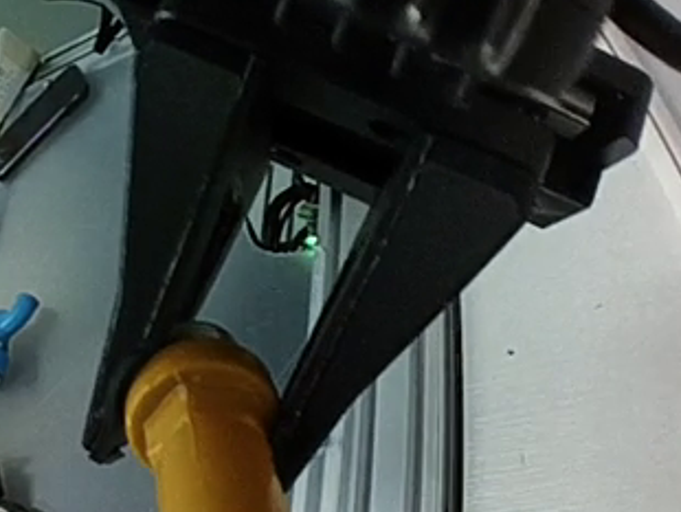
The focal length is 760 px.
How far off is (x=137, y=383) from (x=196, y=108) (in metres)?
0.049

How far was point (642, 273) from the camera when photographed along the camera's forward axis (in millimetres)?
409

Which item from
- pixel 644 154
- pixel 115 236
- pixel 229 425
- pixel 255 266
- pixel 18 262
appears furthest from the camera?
pixel 18 262

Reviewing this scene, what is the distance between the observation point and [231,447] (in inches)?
4.39

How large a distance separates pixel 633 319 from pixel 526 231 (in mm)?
91

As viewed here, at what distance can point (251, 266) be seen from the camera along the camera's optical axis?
54.5cm

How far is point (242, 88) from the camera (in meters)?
0.125

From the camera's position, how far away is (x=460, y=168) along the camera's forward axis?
4.92 inches

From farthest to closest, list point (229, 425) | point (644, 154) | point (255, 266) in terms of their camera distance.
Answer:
point (255, 266) → point (644, 154) → point (229, 425)

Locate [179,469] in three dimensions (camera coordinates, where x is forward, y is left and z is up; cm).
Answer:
(10.8, 2.3, -3.2)

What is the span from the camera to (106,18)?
76.4 cm

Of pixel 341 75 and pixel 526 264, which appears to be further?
pixel 526 264

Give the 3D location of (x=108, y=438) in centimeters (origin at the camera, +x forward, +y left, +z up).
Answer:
(13.3, 4.2, -3.4)

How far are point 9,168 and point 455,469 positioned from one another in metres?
0.612

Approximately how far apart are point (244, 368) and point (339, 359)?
16mm

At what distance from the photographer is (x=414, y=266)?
12.8 cm

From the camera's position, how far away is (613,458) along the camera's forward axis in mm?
368

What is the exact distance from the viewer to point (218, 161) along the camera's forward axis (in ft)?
0.417

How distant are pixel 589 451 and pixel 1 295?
21.79 inches

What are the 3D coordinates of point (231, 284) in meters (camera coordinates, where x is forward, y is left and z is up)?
(0.547, 0.079, -0.021)

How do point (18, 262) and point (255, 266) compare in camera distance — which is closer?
point (255, 266)
